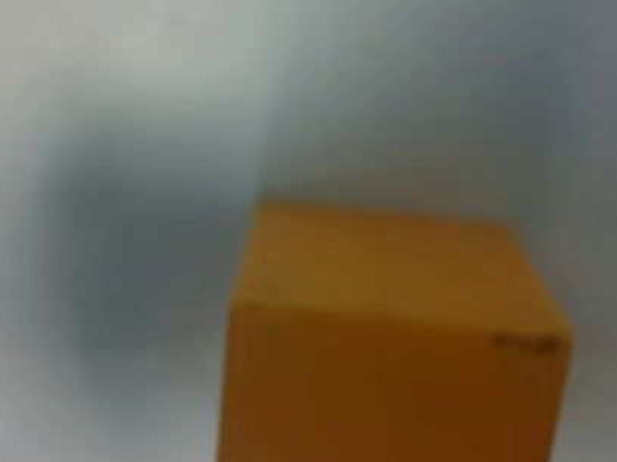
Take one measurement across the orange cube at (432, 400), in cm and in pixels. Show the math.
Physical span ≈ 4.0 cm
Opposite edges: (224, 381), (557, 412)
Span in the image = √((557 − 224)² + (412 − 381)²) = 334 px
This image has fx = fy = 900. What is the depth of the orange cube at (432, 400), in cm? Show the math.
Distance from the camera = focal length × physical span ÷ span in the image = 900 × 4.0 ÷ 334 = 10.8 cm
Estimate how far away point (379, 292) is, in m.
0.115
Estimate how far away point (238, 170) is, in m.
0.143
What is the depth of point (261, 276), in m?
0.116
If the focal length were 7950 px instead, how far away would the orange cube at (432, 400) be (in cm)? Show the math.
Distance from the camera = focal length × physical span ÷ span in the image = 7950 × 4.0 ÷ 334 = 95.2 cm
